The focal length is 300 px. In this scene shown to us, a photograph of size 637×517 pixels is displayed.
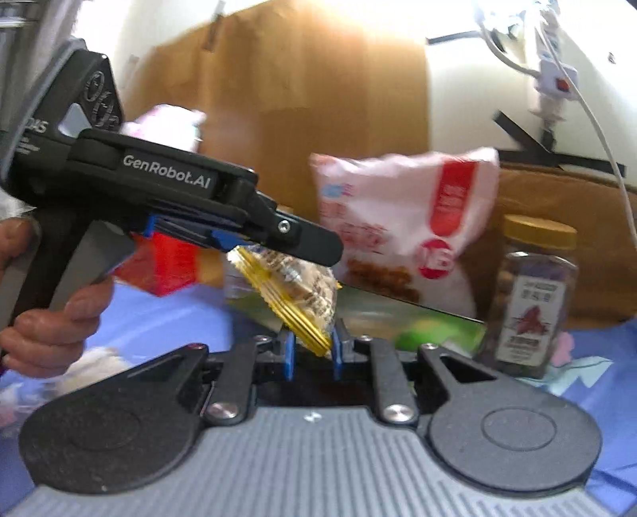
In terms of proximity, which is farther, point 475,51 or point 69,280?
point 475,51

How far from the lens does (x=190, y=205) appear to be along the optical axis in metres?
0.093

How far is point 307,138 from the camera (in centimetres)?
41.6

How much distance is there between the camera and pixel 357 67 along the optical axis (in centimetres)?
35.2

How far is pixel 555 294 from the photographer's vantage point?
0.710 feet

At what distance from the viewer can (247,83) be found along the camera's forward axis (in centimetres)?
43.4

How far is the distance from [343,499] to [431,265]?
0.287 m

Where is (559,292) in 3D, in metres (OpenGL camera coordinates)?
(0.243, -0.035, -0.214)

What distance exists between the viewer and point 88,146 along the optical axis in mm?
82

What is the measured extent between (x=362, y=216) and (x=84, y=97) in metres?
0.296

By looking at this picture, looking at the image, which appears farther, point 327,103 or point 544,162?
point 327,103

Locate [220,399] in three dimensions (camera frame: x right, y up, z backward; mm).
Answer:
(-21, -33, -60)

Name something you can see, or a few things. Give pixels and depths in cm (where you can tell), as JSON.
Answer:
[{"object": "blue cloth", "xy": [597, 382]}, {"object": "red box", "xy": [167, 266], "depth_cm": 46.7}, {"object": "nut packet", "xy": [295, 294], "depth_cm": 14.1}]

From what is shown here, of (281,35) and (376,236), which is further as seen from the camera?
(281,35)

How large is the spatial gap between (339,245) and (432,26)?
0.382 metres

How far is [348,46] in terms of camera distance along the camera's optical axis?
34.6 cm

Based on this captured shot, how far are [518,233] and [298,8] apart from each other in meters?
0.454

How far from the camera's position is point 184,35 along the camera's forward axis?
47.0 centimetres
